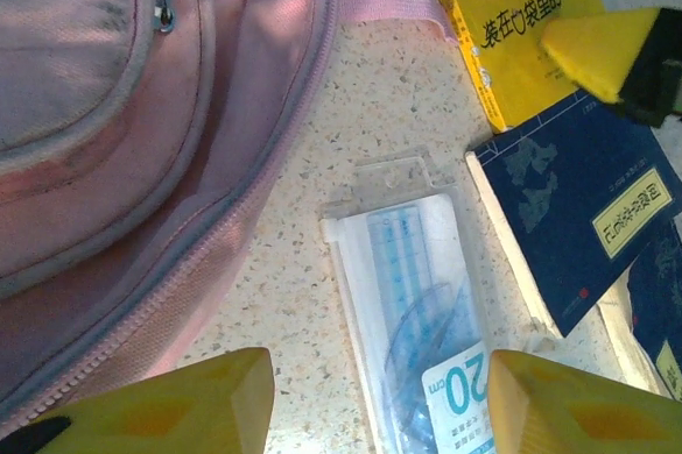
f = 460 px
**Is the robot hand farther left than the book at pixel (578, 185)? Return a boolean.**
True

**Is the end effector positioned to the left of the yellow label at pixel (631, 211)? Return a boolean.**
True

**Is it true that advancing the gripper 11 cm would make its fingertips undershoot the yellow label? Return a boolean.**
True

